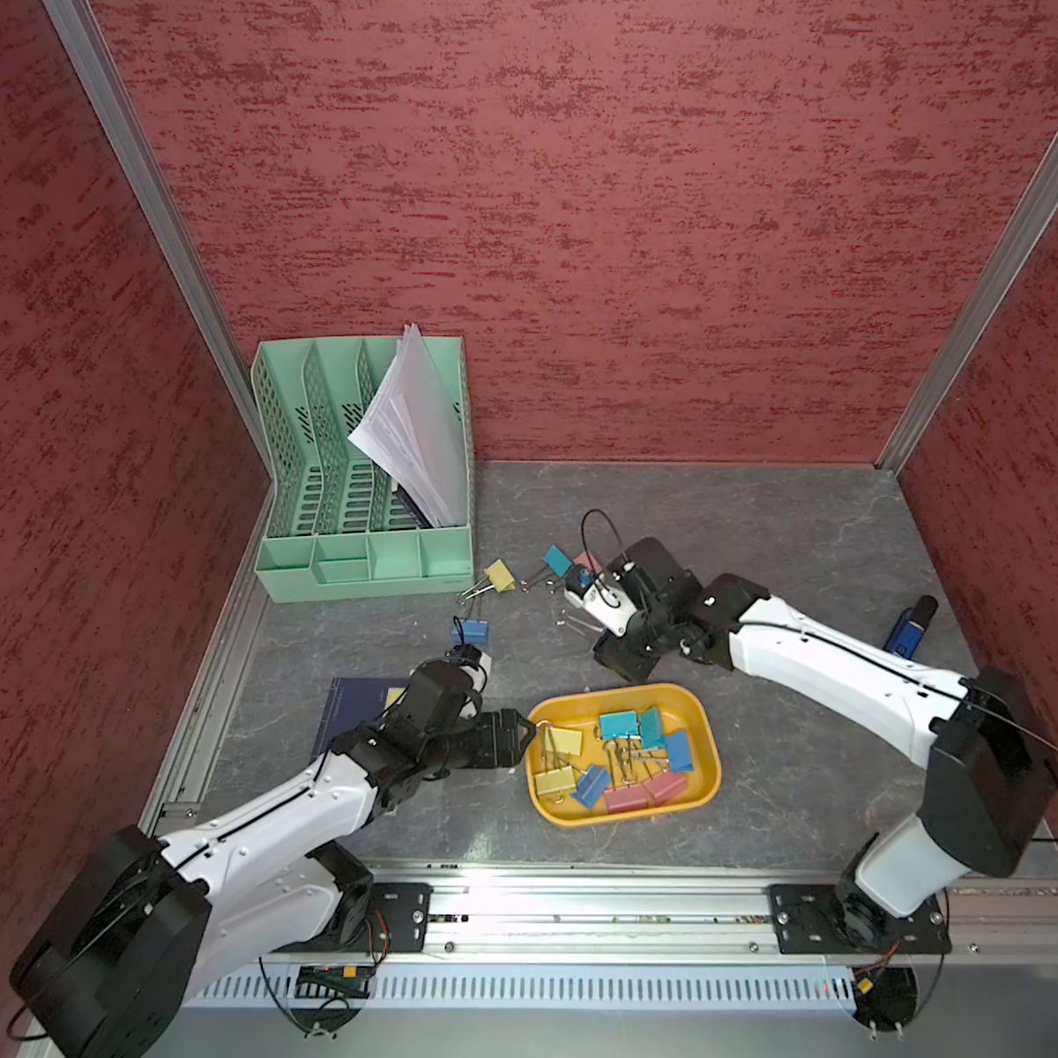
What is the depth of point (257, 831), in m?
0.495
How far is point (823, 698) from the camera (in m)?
0.534
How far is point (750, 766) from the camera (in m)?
0.877
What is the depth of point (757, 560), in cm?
109.8
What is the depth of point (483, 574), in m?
1.059
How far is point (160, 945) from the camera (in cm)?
40.9
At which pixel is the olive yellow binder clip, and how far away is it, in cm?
(562, 741), 86.8 cm
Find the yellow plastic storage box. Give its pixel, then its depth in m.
(622, 755), 0.876 m
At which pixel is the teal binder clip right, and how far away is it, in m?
(652, 720), 0.887 m
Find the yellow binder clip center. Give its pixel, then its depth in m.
(551, 780), 0.835 m
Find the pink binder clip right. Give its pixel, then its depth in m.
(666, 787), 0.831 m
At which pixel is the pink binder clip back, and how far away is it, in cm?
(633, 797), 84.5 cm
